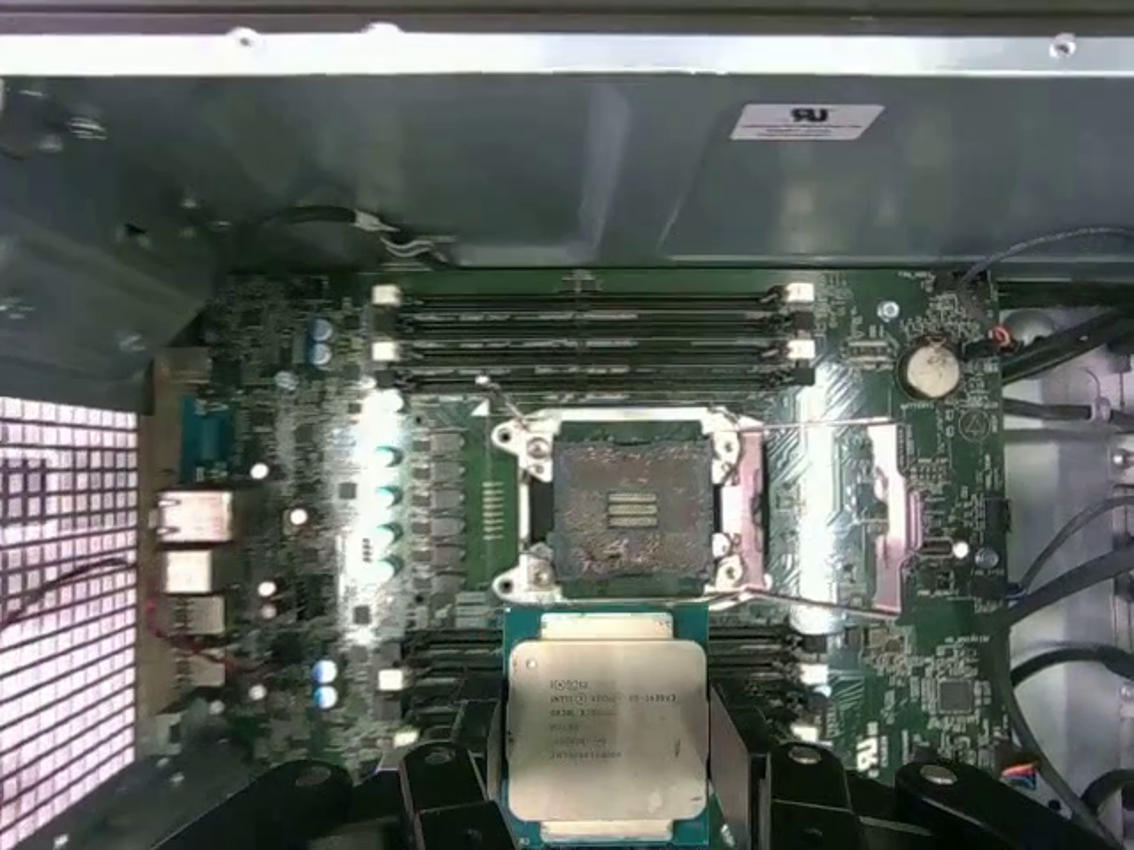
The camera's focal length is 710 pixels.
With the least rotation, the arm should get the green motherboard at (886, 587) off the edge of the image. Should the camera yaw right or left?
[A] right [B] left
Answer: [B]
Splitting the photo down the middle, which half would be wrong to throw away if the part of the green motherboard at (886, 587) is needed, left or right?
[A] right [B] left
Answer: [A]
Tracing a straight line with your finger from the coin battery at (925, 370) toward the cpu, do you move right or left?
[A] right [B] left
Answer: [B]
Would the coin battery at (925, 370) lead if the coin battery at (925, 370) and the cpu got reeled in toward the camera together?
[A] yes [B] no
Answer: [B]
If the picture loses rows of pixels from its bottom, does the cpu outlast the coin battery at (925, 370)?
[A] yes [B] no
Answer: [B]
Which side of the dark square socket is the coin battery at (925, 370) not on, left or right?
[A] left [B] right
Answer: [A]
